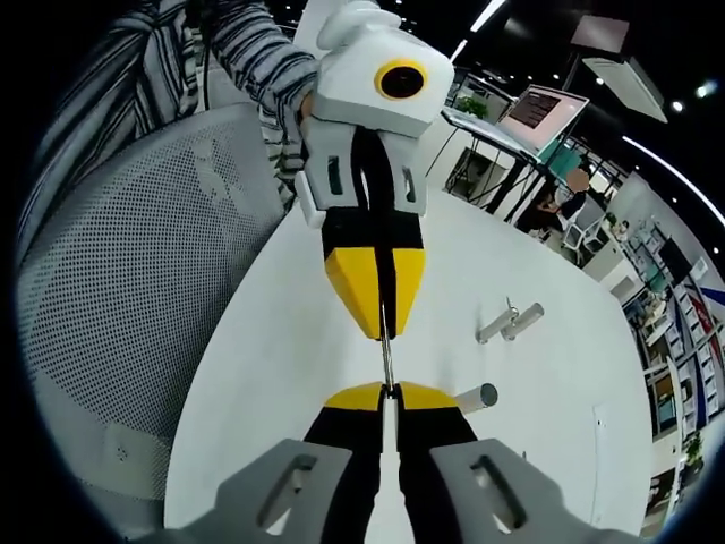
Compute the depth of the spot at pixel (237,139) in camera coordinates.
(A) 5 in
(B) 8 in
B
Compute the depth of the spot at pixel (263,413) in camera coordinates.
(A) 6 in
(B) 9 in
A
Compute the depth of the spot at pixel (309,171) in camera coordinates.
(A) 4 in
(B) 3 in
A
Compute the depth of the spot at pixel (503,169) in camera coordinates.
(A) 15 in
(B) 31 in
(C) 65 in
C
